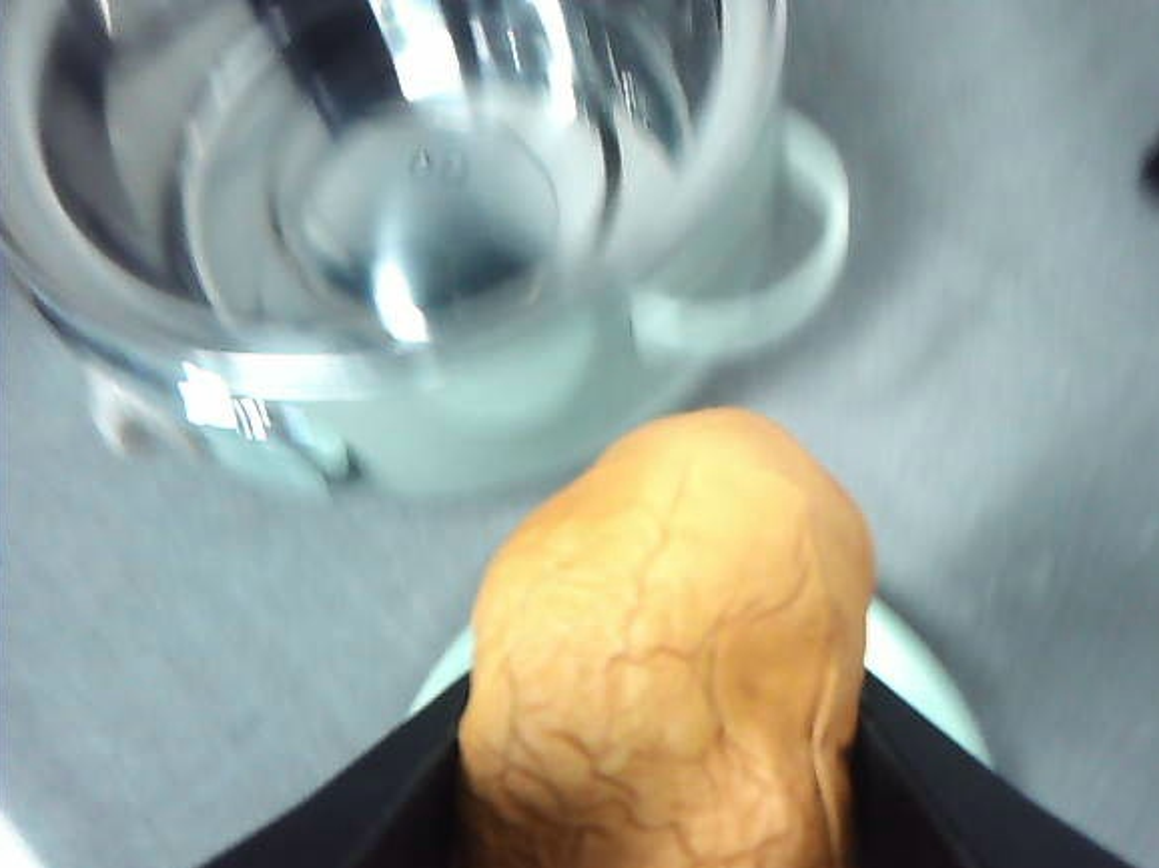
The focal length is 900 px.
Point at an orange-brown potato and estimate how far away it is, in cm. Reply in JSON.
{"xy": [658, 726], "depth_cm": 8.7}
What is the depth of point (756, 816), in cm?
8.7
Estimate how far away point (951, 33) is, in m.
0.403
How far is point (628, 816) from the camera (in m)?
0.086
